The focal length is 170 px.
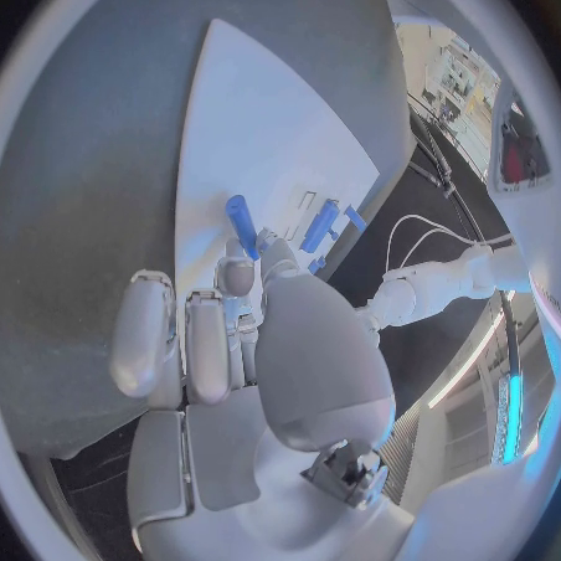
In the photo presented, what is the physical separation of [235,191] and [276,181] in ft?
0.132

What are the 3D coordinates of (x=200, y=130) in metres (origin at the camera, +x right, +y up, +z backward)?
(-0.041, 0.063, -0.069)

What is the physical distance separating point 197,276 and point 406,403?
1.390 meters

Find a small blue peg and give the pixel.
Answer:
(242,225)

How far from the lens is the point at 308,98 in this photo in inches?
3.78

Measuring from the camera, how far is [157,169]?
0.222ft

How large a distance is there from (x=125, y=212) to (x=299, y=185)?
5.85 inches

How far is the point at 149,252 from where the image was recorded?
95 millimetres

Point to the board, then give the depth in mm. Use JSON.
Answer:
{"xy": [278, 125], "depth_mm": 99}

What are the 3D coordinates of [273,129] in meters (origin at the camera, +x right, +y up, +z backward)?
(-0.004, 0.083, -0.098)

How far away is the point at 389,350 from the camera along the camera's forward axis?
88.1 cm

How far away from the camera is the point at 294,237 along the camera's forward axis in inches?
8.09

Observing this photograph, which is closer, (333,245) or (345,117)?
(345,117)

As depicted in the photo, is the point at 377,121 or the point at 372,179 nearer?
the point at 377,121

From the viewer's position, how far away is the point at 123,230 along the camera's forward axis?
0.071 m

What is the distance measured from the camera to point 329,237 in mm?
340

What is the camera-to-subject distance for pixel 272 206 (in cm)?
15.4

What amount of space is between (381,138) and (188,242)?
0.311 meters

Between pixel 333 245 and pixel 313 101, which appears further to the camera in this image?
pixel 333 245
